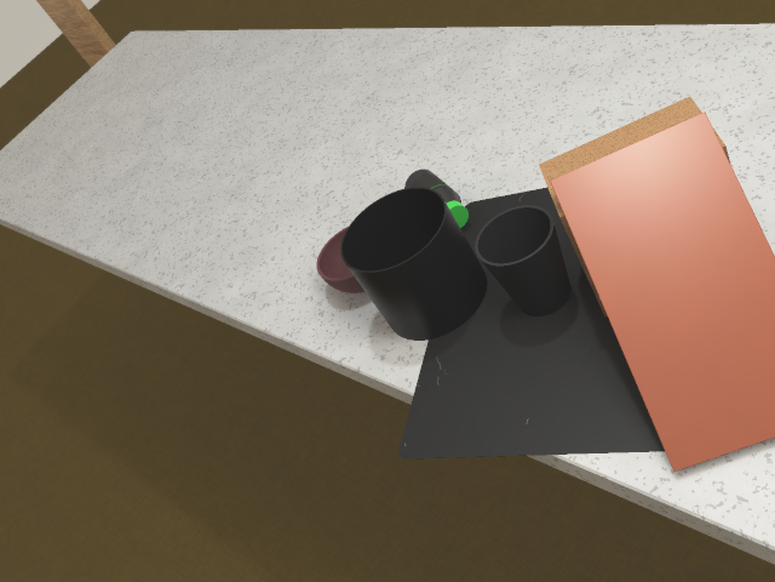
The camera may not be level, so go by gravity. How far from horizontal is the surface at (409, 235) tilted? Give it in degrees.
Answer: 90
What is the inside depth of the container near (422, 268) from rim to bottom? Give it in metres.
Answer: 0.103
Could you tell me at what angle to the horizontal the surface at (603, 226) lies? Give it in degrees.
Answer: 37
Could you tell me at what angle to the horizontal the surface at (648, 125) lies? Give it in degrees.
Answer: 0
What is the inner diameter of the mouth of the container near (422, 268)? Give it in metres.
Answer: 0.113
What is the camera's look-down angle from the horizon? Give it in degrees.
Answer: 38
